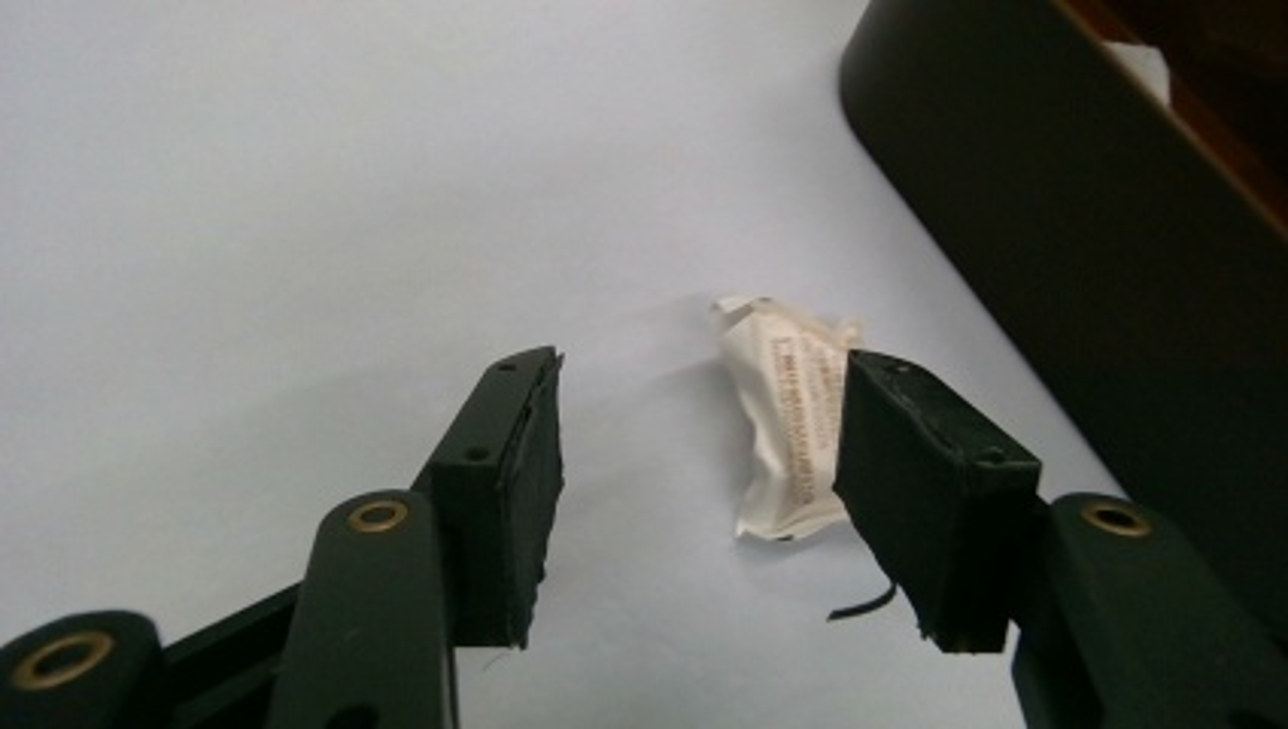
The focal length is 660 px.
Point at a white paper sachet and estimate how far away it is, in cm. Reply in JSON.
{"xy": [785, 350], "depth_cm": 13.7}
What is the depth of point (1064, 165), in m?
0.140
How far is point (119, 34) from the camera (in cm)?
17.0
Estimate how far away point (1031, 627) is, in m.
0.067
